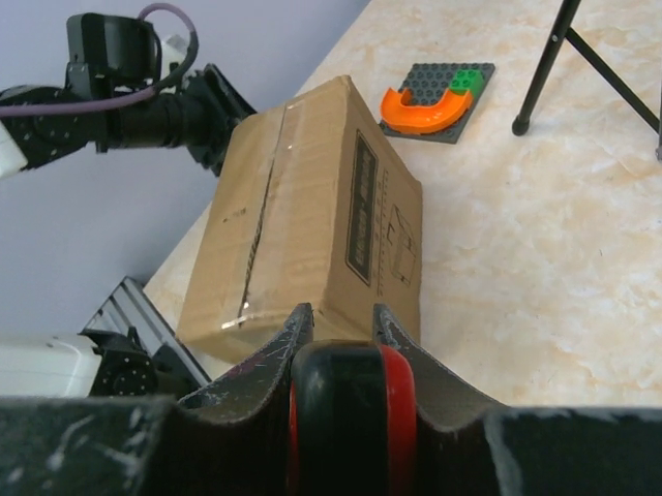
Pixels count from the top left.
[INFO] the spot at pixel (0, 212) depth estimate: 66.0cm
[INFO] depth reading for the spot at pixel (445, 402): 7.8cm
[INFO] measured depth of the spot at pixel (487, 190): 50.2cm
